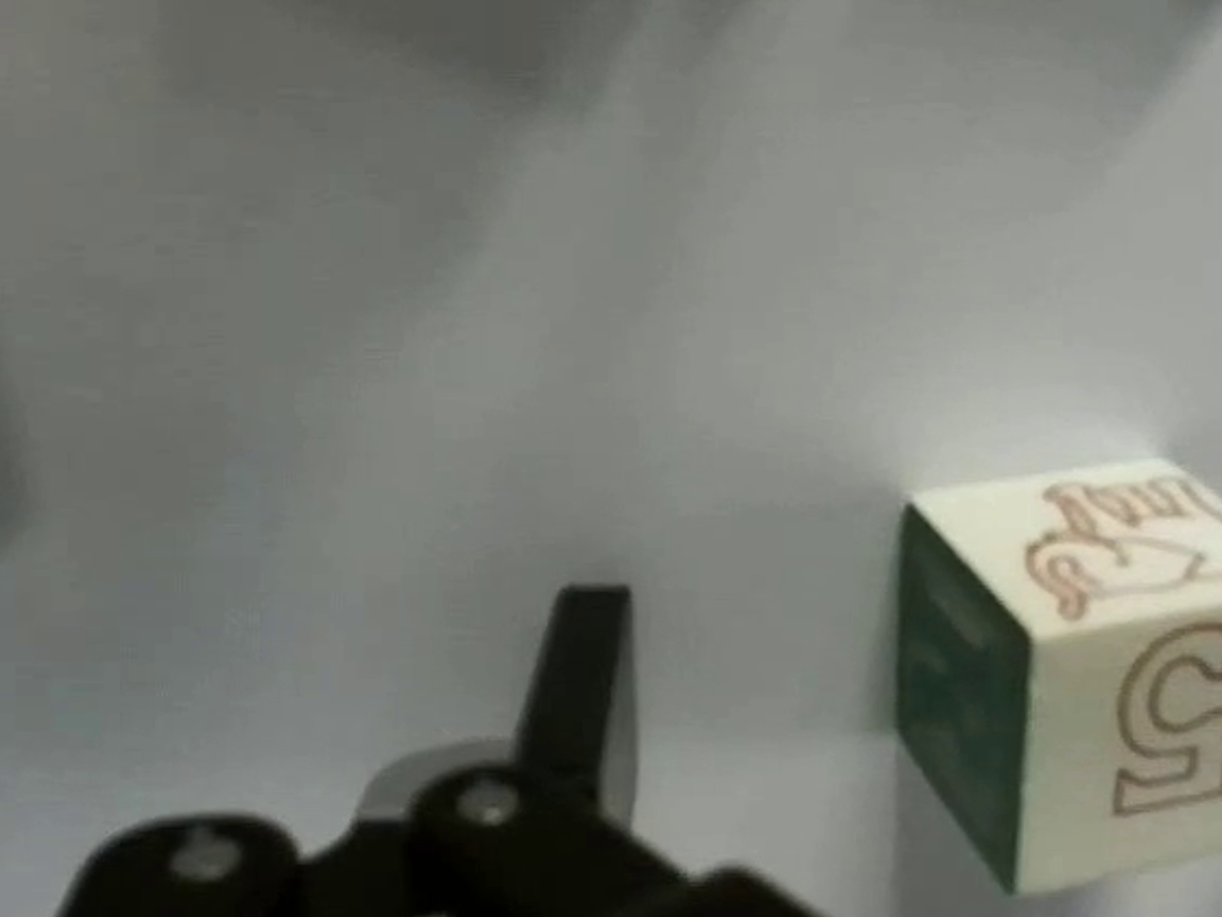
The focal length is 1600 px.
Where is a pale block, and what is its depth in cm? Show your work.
Pixel: (1164, 717)
Endpoints: (1082, 468), (1140, 872)
Size in pixels = √((1140 - 1082)² + (872 - 468)²) = 408 px
Physical size ≈ 4.1 cm
Distance = focal length × physical size / size in pixels = 1600 × 4.1 / 408 = 16.1 cm
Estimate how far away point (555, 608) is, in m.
0.158
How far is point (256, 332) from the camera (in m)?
0.142
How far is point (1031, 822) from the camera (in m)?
0.147
